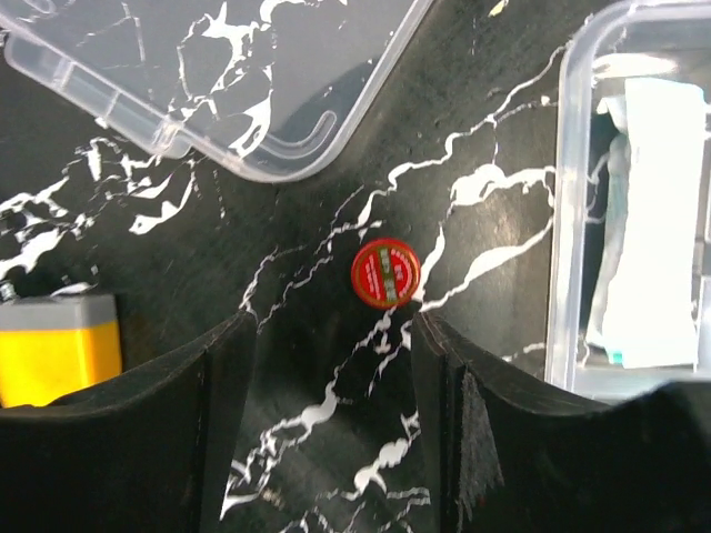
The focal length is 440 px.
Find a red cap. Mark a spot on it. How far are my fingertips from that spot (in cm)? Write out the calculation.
Where the fingertips would meet: pixel (332, 319), depth ≈ 14.9 cm
Red cap: pixel (386, 265), depth ≈ 16.1 cm
Forward = object depth - fingertip depth = 16.1 - 14.9 = 1.2 cm
Right of the fingertips ≈ 1.9 cm
Down from the fingertips ≈ -1.8 cm
Distance = √(forward² + right² + down²) = √(1.2² + 1.9² + (-1.8)²) = 2.9 cm
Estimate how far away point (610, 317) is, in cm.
14.2
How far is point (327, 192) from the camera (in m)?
0.169
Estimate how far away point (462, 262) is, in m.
0.165
